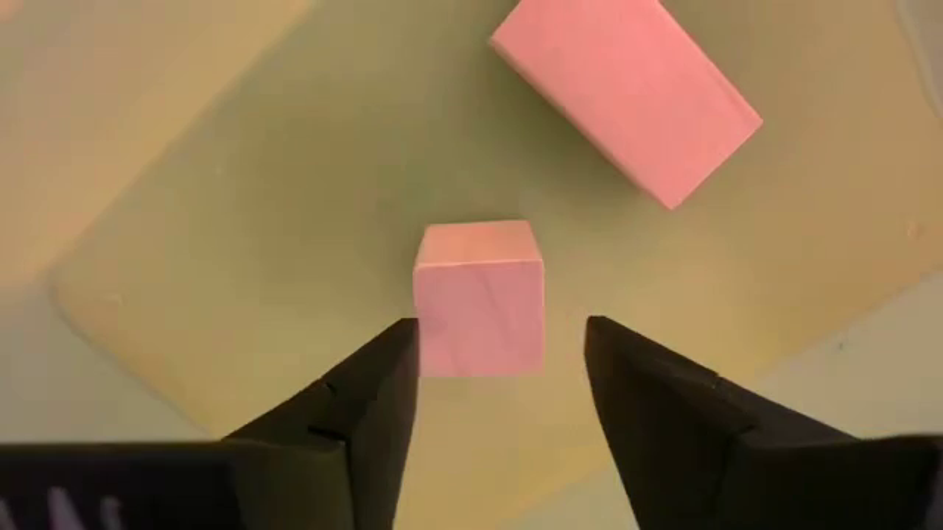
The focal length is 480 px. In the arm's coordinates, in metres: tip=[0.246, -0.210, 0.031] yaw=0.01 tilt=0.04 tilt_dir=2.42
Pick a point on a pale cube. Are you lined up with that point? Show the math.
Pale cube: pixel (479, 295)
Spot straight below the gripper: (513, 342)
Gap right in the image ≈ -0.008 m
Gap up in the image ≈ 0.013 m
Image right, in the arm's axes = (cos(yaw), sin(yaw)) = (cos(0.01), sin(0.01)) = (1.000, 0.010)
Image up, in the arm's axes = (-sin(yaw), cos(yaw)) = (-0.010, 1.000)
Move = gap right × image right + gap up × image up = -0.008 × (1.000, 0.010) + 0.013 × (-0.010, 1.000) = (-0.008, 0.013) m
Target = tip + move = (0.246, -0.210) + (-0.008, 0.013) = (0.238, -0.197) m
Distance to move = √((-0.008)² + 0.013²) = 0.015 m
Lined up (within 0.02 m)? 0.015 < 0.02, so yes
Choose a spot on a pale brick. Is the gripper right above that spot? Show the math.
Pale brick: pixel (626, 96)
Spot straight below the gripper: (513, 342)
Gap right in the image ≈ 0.026 m
Gap up in the image ≈ 0.054 m
Image right, in the arm's axes = (cos(yaw), sin(yaw)) = (cos(0.01), sin(0.01)) = (1.000, 0.010)
Image up, in the arm's axes = (-sin(yaw), cos(yaw)) = (-0.010, 1.000)
Move = gap right × image right + gap up × image up = 0.026 × (1.000, 0.010) + 0.054 × (-0.010, 1.000) = (0.025, 0.054) m
Target = tip + move = (0.246, -0.210) + (0.025, 0.054) = (0.271, -0.156) m
Distance to move = √(0.025² + 0.054²) = 0.060 m
Lined up (within 0.02 m)? 0.060 ≥ 0.02, so no
